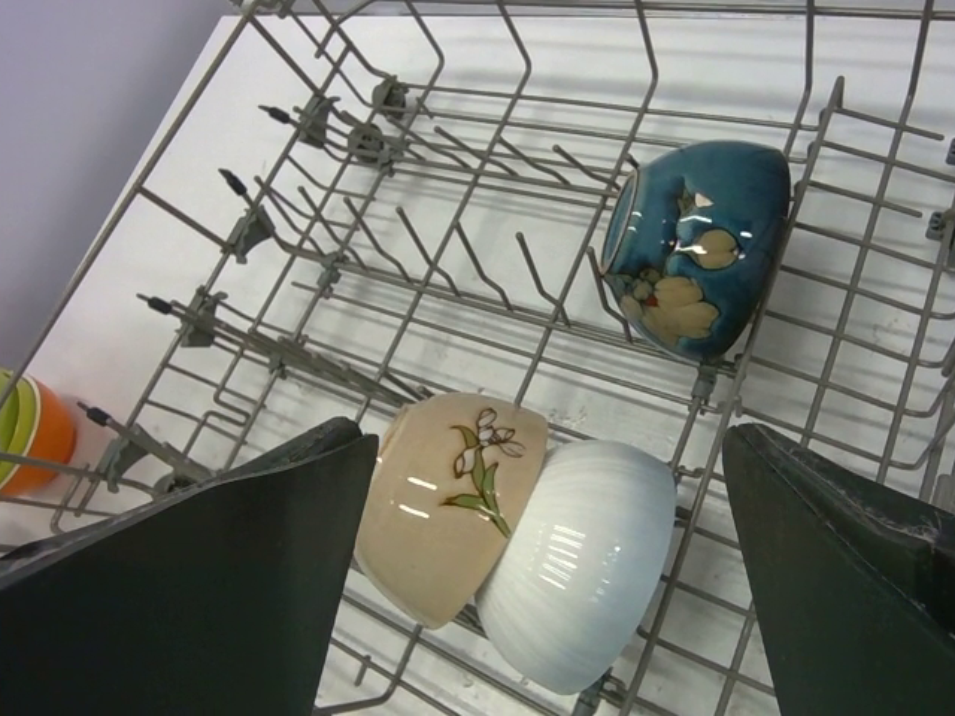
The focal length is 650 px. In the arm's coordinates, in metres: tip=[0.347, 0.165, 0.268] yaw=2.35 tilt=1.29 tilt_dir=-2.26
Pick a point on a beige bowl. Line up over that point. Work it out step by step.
Beige bowl: pixel (463, 440)
Going straight down, the gripper lands at: (661, 523)
Gap right in the picture ≈ -0.081 m
Gap up in the picture ≈ 0.036 m
Picture right, in the arm's axes = (cos(yaw), sin(yaw)) = (cos(2.35), sin(2.35)) = (-0.703, 0.711)
Picture up, in the arm's axes = (-sin(yaw), cos(yaw)) = (-0.711, -0.703)
Move = gap right × picture right + gap up × picture up = -0.081 × (-0.703, 0.711) + 0.036 × (-0.711, -0.703) = (0.031, -0.083) m
Target = tip + move = (0.347, 0.165) + (0.031, -0.083) = (0.378, 0.082) m
Length of the move = √(0.031² + (-0.083)²) = 0.089 m
Lined up before moving (within 0.02 m)? 0.089 ≥ 0.02, so no
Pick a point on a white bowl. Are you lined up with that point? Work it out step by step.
White bowl: pixel (564, 595)
Going straight down, the gripper lands at: (661, 523)
Gap right in the picture ≈ -0.039 m
Gap up in the picture ≈ -0.028 m
Picture right, in the arm's axes = (cos(yaw), sin(yaw)) = (cos(2.35), sin(2.35)) = (-0.703, 0.711)
Picture up, in the arm's axes = (-sin(yaw), cos(yaw)) = (-0.711, -0.703)
Move = gap right × picture right + gap up × picture up = -0.039 × (-0.703, 0.711) + (-0.028) × (-0.711, -0.703) = (0.047, -0.008) m
Target = tip + move = (0.347, 0.165) + (0.047, -0.008) = (0.394, 0.157) m
Length of the move = √(0.047² + (-0.008)²) = 0.048 m
Lined up (within 0.02 m)? 0.048 ≥ 0.02, so no
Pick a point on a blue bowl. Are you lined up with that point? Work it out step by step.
Blue bowl: pixel (691, 245)
Going straight down, the gripper lands at: (661, 523)
Gap right in the picture ≈ 0.023 m
Gap up in the picture ≈ 0.125 m
Picture right, in the arm's axes = (cos(yaw), sin(yaw)) = (cos(2.35), sin(2.35)) = (-0.703, 0.711)
Picture up, in the arm's axes = (-sin(yaw), cos(yaw)) = (-0.711, -0.703)
Move = gap right × picture right + gap up × picture up = 0.023 × (-0.703, 0.711) + 0.125 × (-0.711, -0.703) = (-0.105, -0.072) m
Target = tip + move = (0.347, 0.165) + (-0.105, -0.072) = (0.242, 0.093) m
Length of the move = √((-0.105)² + (-0.072)²) = 0.127 m
Lined up (within 0.02 m)? 0.127 ≥ 0.02, so no
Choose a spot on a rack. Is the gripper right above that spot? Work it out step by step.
Rack: pixel (358, 217)
Going straight down, the gripper lands at: (661, 523)
Gap right in the picture ≈ -0.249 m
Gap up in the picture ≈ 0.269 m
Picture right, in the arm's axes = (cos(yaw), sin(yaw)) = (cos(2.35), sin(2.35)) = (-0.703, 0.711)
Picture up, in the arm's axes = (-sin(yaw), cos(yaw)) = (-0.711, -0.703)
Move = gap right × picture right + gap up × picture up = -0.249 × (-0.703, 0.711) + 0.269 × (-0.711, -0.703) = (-0.016, -0.366) m
Target = tip + move = (0.347, 0.165) + (-0.016, -0.366) = (0.331, -0.201) m
Length of the move = √((-0.016)² + (-0.366)²) = 0.366 m
Lined up (within 0.02 m)? 0.366 ≥ 0.02, so no
